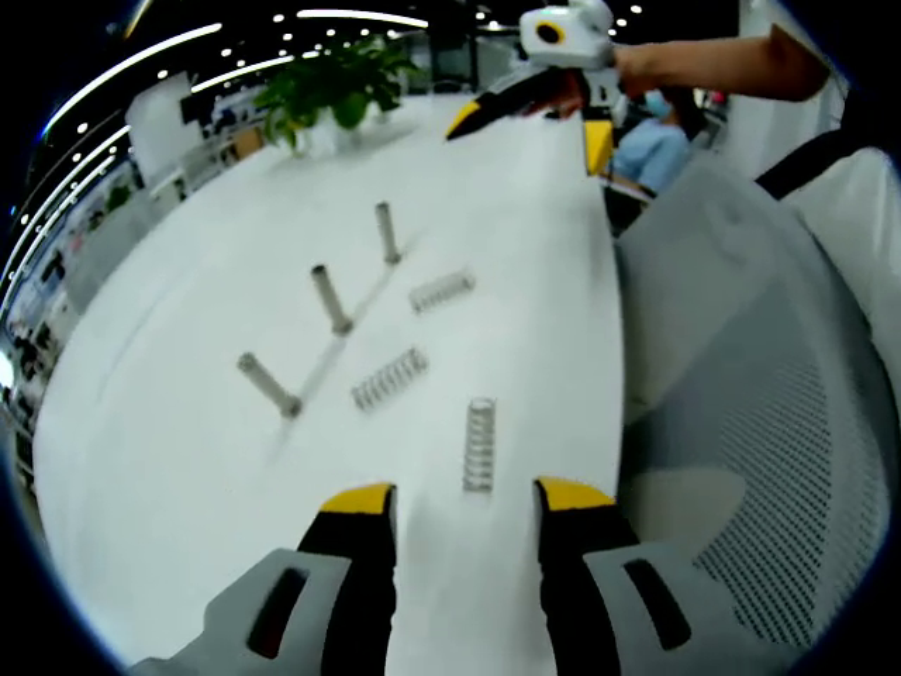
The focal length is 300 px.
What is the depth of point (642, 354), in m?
0.214
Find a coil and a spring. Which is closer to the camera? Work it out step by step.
Coil: pixel (445, 288), depth ≈ 23.9 cm
Spring: pixel (399, 372), depth ≈ 19.2 cm
Compare the depths: 19.2 < 23.9
Closer: spring
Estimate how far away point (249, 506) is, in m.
0.134
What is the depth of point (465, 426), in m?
0.171
